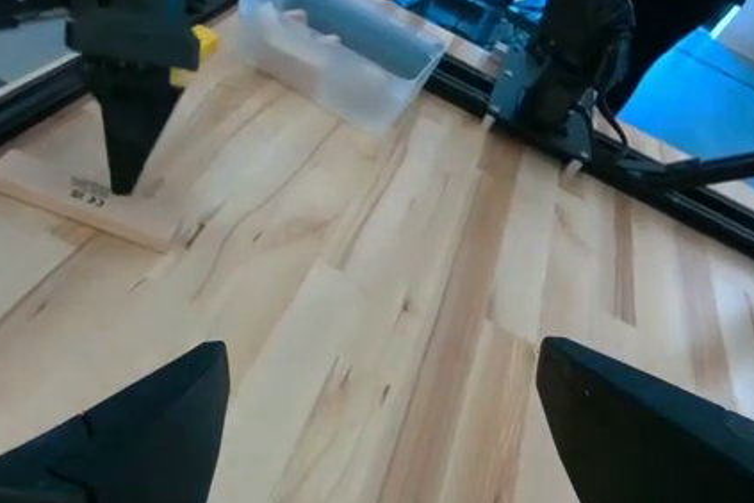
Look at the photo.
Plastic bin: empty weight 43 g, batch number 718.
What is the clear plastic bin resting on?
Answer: The wooden tabletop
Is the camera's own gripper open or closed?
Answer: The gripper is open.
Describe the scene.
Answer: A light wooden tabletop is seen from between two dark gripper fingers. At the upper left, another dark gripper is over a pale flat block with printed markings, near a translucent plastic bin. Black rails run along the table's edges, with dark equipment mounted at the upper right.
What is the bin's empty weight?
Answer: The bin's empty weight is 43 g.
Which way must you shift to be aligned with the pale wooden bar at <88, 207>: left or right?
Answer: Left
